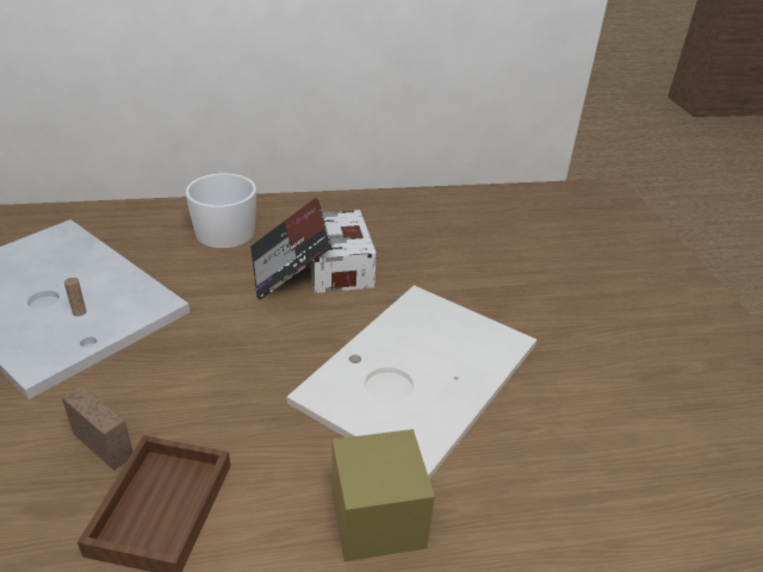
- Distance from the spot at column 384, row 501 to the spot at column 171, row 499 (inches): 6.3
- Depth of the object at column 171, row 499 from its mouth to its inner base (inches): 0.5
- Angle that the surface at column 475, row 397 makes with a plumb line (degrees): 90
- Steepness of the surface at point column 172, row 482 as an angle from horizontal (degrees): 0
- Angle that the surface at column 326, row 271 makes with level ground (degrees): 90
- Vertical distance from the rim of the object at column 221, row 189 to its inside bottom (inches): 1.9
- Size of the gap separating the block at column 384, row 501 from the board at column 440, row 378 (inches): 0.2
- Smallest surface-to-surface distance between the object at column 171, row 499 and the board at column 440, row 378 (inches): 2.9
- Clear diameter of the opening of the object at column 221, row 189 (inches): 2.7
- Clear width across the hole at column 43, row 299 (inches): 1.1
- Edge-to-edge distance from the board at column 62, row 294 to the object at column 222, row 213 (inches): 3.1
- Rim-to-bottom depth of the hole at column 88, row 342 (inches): 0.3
